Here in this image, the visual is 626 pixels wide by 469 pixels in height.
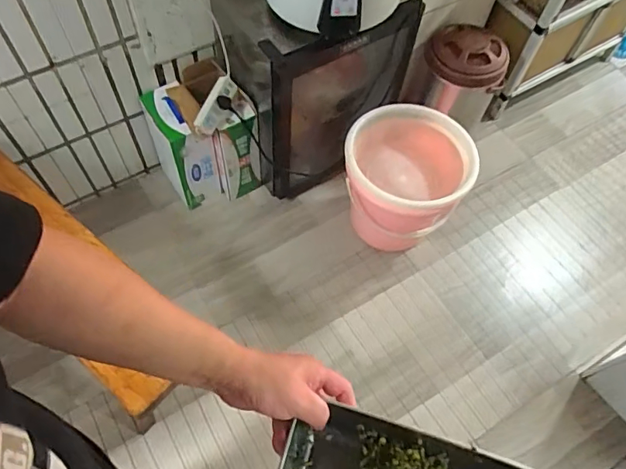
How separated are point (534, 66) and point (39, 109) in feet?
4.987

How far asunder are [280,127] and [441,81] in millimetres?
488

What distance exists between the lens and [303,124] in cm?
149.7

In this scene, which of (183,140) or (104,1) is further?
(183,140)

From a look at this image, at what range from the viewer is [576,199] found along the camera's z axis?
1694 mm

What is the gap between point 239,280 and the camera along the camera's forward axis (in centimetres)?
143.4

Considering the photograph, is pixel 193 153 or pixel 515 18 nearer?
pixel 193 153

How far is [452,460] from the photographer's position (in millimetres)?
482

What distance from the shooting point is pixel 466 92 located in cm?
152.3

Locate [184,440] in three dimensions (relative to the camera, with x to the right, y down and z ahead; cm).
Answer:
(-32.3, 51.6, 123.5)

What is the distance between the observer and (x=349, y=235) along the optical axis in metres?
1.507

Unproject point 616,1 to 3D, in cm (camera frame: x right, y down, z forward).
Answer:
(98.9, -76.2, 169.0)

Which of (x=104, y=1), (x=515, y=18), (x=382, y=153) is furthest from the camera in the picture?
(x=515, y=18)

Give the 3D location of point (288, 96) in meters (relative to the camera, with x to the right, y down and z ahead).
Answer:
(-0.065, -0.363, 1.309)

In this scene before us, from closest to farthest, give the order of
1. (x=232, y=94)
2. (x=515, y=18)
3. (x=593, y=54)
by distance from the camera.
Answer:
(x=232, y=94) → (x=515, y=18) → (x=593, y=54)

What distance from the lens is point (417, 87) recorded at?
1.516 meters

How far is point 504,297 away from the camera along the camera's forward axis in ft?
4.887

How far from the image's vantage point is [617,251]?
1584mm

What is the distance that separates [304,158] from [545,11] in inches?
32.14

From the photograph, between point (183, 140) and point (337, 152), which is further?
point (337, 152)

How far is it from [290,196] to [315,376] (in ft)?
3.603

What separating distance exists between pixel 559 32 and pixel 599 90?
39.2cm

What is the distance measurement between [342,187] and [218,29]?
615mm
